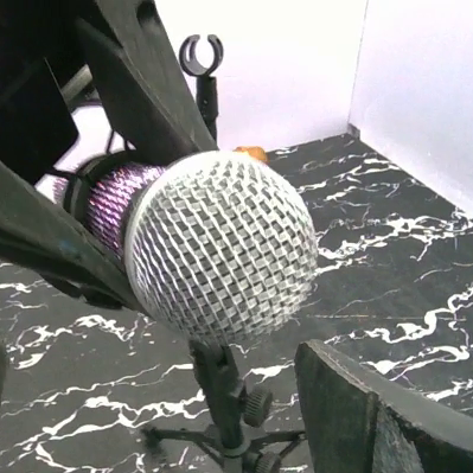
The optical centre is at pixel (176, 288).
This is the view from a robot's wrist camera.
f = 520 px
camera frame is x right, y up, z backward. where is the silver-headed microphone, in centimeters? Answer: (1.1, 1.0, -12.0)
